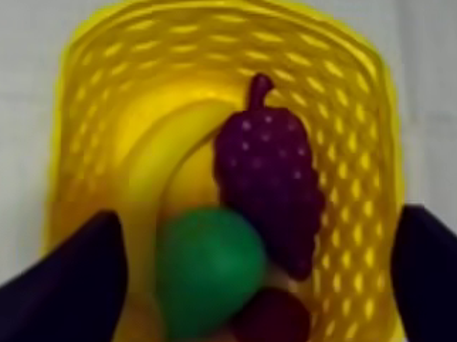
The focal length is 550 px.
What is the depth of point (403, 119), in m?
0.412
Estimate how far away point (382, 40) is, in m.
0.432
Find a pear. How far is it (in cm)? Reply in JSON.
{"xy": [207, 266], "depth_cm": 27.7}
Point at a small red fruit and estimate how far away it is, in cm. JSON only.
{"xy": [273, 325], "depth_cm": 29.1}
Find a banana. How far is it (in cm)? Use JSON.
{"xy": [165, 158], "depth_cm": 34.8}
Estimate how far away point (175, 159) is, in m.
0.350
